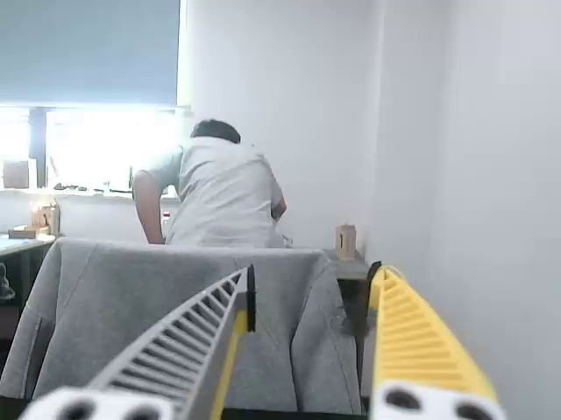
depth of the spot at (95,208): 251.4 centimeters
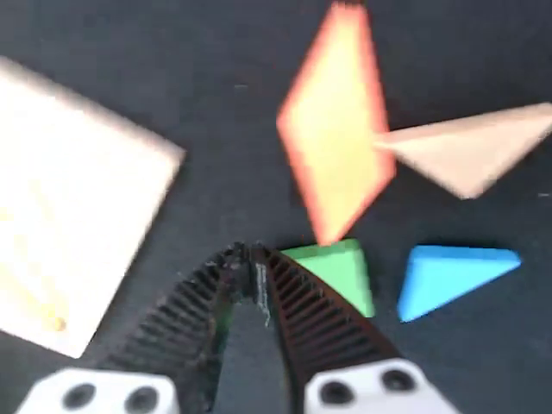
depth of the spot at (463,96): 11.5 centimeters
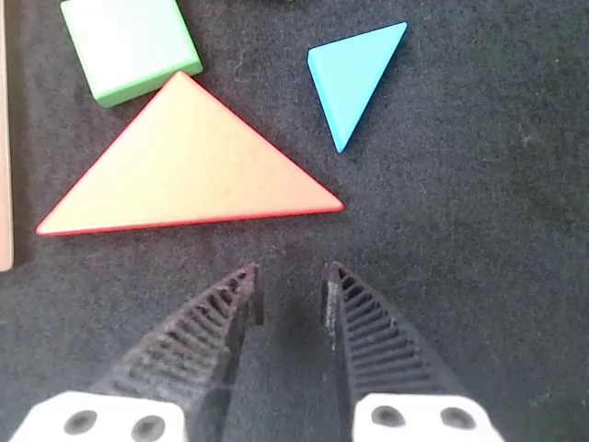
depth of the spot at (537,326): 14.2 centimeters
